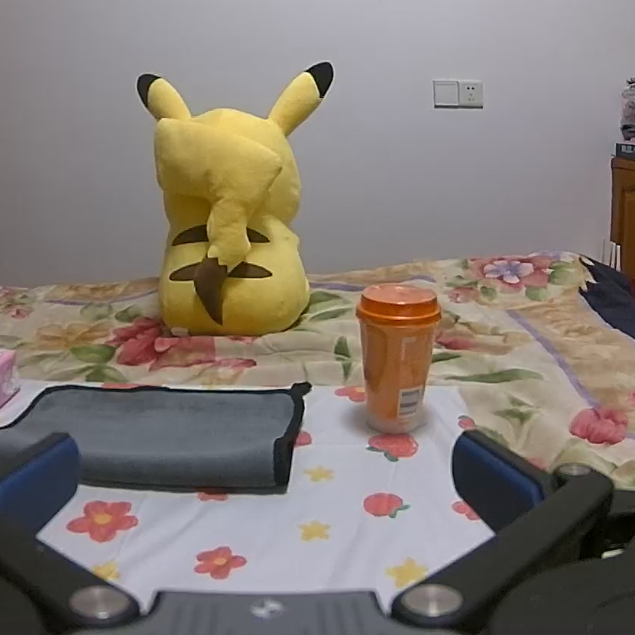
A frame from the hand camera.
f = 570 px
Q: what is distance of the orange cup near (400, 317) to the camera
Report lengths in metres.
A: ~0.513 metres.
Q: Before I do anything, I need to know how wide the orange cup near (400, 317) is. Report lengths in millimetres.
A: ~67 millimetres.
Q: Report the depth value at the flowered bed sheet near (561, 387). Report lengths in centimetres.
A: ~64.7 centimetres.
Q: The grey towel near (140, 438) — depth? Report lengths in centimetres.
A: ~53.4 centimetres.
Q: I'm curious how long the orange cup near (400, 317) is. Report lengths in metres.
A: ~0.147 metres.
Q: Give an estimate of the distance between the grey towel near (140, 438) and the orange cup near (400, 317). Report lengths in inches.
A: ~10.8 inches.
